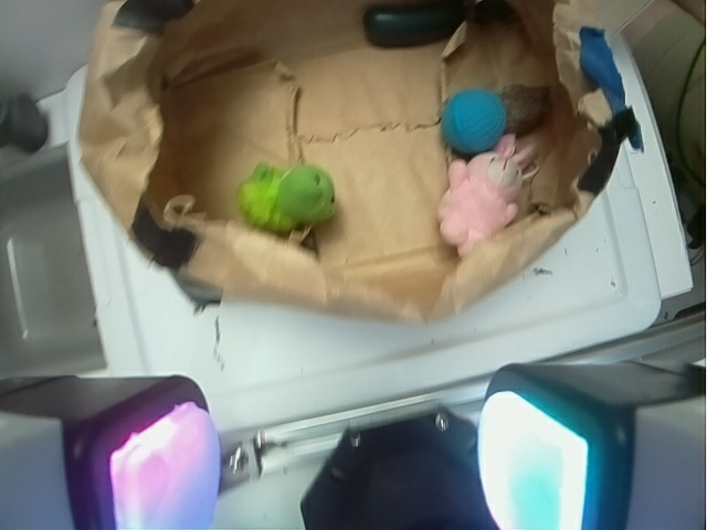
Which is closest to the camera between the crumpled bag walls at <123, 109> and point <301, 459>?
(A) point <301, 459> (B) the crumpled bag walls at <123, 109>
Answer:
(B)
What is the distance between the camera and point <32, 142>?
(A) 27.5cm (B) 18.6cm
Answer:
(A)
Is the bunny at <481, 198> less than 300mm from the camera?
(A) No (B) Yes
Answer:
(B)
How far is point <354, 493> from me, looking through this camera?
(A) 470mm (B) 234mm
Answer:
(B)
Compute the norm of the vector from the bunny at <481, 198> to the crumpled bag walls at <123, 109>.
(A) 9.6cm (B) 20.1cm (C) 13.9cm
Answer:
(B)
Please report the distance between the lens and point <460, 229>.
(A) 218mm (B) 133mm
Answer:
(A)
